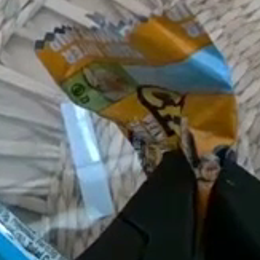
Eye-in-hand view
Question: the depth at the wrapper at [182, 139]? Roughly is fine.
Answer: about 104 mm

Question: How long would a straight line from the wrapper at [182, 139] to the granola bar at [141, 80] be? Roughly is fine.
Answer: about 15 mm

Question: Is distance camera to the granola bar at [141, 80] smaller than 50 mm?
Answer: no

